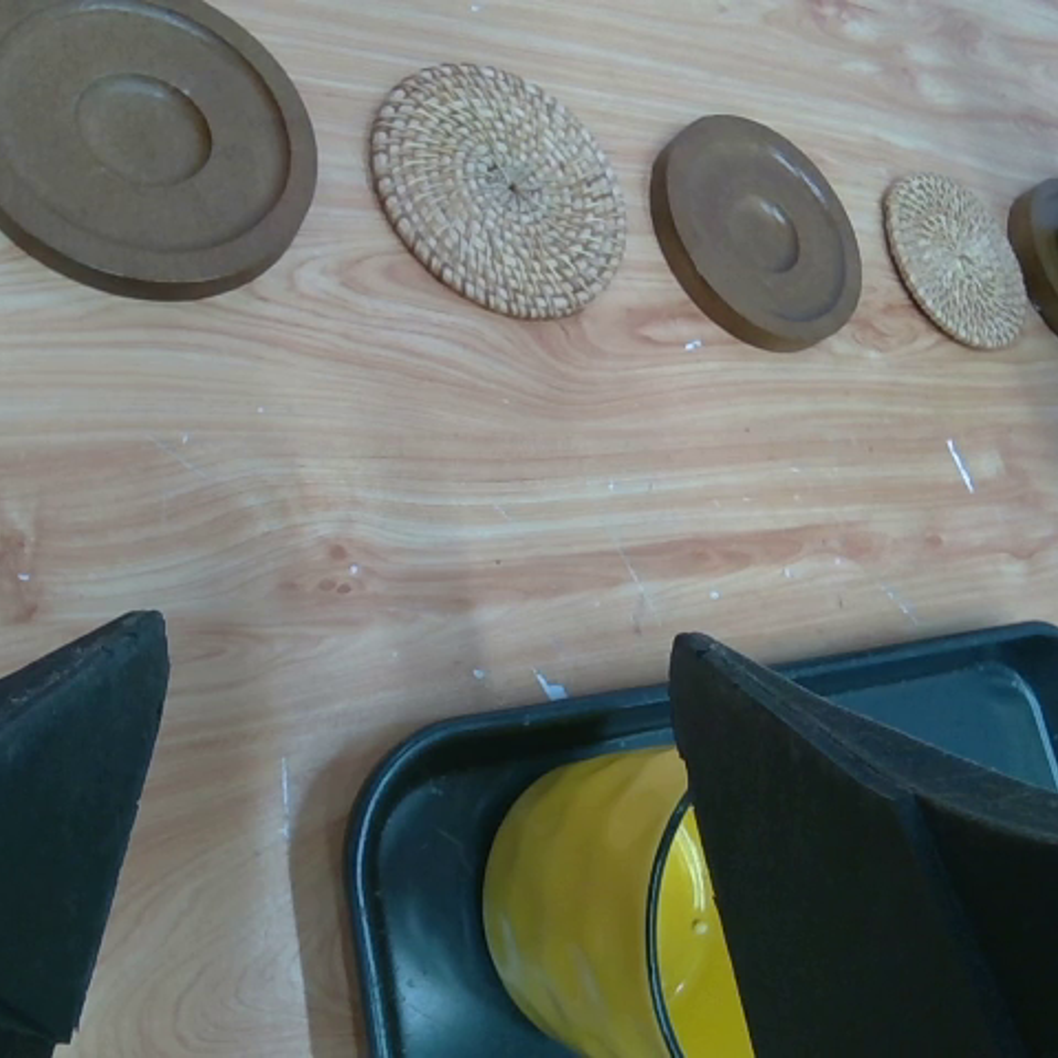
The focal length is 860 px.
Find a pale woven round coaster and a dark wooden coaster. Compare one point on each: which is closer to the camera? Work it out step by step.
Pale woven round coaster: pixel (497, 186), depth ≈ 32.0 cm
Dark wooden coaster: pixel (133, 142), depth ≈ 26.4 cm
Depths: 26.4 < 32.0
Answer: dark wooden coaster
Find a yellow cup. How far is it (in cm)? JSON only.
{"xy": [609, 948], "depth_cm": 18.8}
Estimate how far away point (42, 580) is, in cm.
22.7
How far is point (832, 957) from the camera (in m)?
0.090
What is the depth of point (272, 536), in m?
0.255
